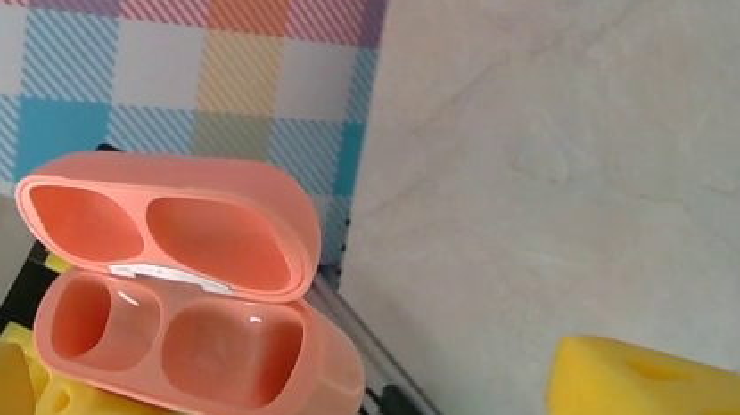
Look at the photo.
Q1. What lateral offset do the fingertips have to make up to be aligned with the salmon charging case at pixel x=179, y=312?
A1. left 1.7 cm

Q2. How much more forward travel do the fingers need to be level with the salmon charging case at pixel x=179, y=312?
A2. 2.1 cm

